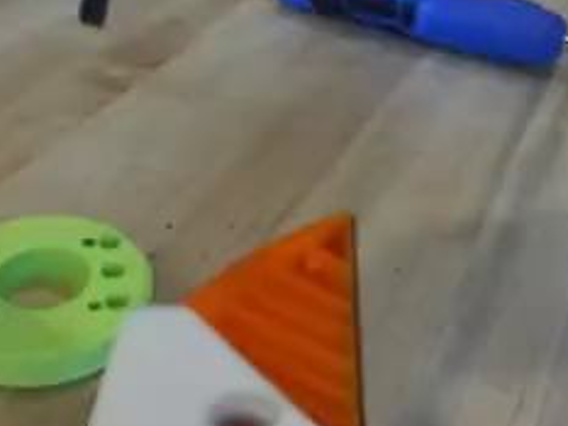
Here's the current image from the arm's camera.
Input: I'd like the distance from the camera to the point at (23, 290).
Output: About 0.404 meters
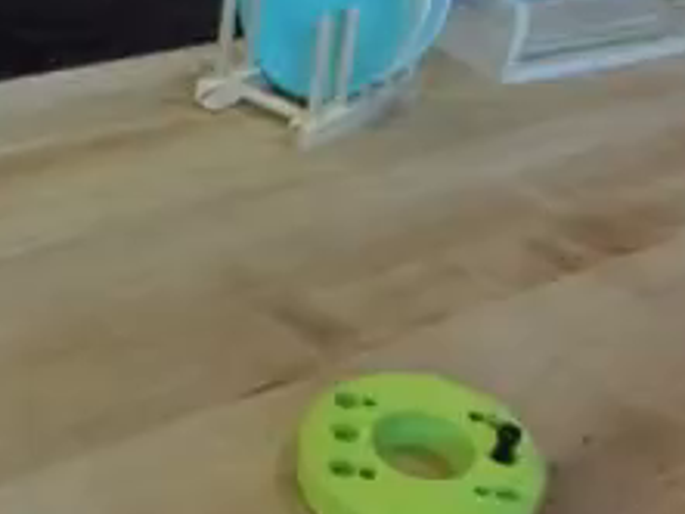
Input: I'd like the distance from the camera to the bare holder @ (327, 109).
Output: About 0.667 meters
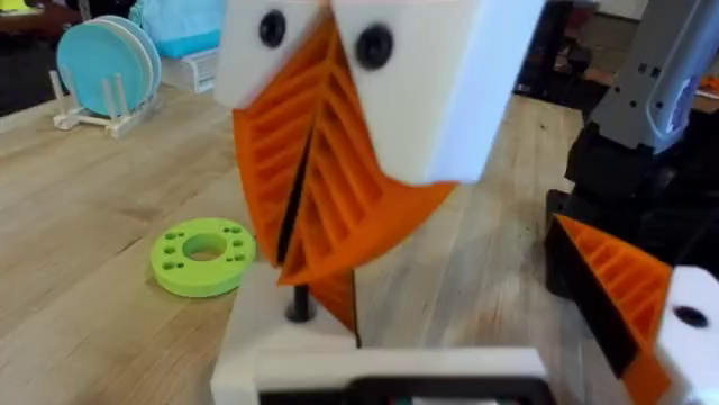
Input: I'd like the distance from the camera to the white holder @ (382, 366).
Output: About 0.089 meters
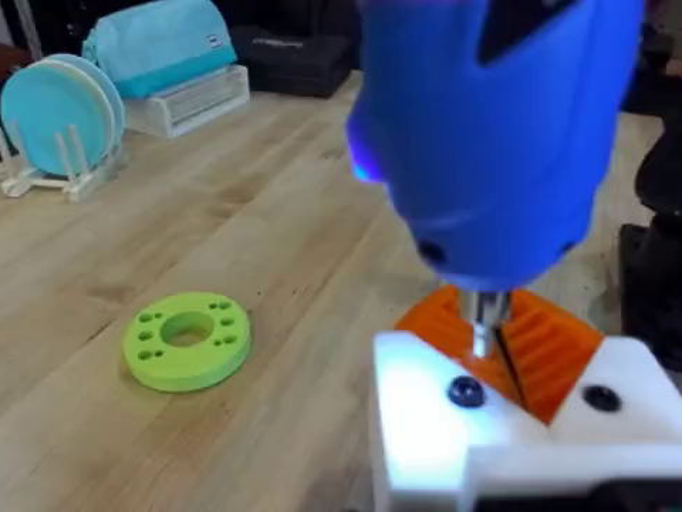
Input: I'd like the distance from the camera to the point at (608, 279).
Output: About 0.477 meters
